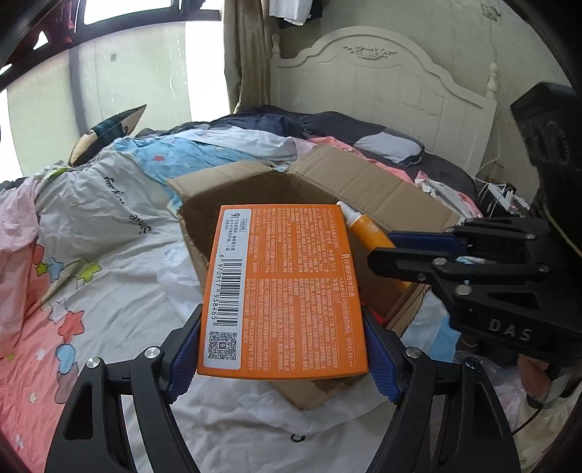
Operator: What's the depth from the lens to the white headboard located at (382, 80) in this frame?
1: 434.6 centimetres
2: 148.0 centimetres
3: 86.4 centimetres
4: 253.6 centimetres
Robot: 3
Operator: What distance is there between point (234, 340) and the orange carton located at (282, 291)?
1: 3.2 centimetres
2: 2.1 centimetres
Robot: 1
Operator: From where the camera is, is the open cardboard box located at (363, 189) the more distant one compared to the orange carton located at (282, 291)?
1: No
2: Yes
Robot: 2
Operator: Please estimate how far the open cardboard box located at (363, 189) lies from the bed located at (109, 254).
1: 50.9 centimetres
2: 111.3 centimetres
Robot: 1
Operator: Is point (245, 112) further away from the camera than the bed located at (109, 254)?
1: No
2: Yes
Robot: 2
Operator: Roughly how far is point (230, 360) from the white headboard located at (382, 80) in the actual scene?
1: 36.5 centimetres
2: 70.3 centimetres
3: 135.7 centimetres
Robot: 3
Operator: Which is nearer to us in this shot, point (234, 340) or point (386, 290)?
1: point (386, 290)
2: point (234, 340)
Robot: 2
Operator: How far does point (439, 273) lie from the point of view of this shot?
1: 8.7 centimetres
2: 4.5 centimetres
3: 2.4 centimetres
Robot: 1
